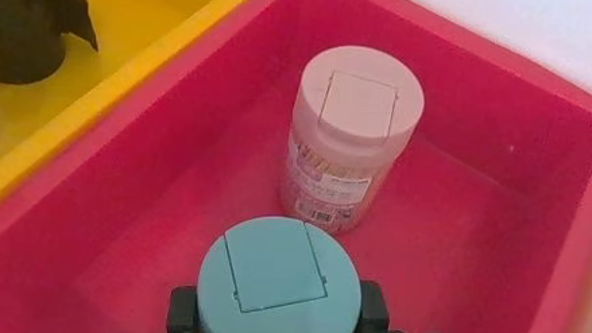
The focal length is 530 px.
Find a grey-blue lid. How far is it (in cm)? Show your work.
Pixel: (277, 281)
Edges: (198, 301), (359, 301)
Span in the image = 359 - 198 = 161 px
Actual span: about 4.7 cm
Distance from the camera = focal length * actual span / span in the image = 530 * 4.7 / 161 = 15.5 cm
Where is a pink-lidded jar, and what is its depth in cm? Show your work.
Pixel: (358, 107)
Edges: (294, 115), (395, 159)
Span in the image = sqrt((395 - 294)^2 + (159 - 115)^2) = 110 px
Actual span: about 4.4 cm
Distance from the camera = focal length * actual span / span in the image = 530 * 4.4 / 110 = 21.2 cm
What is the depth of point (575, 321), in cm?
17.4
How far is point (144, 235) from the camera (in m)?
0.254
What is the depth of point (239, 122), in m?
0.295
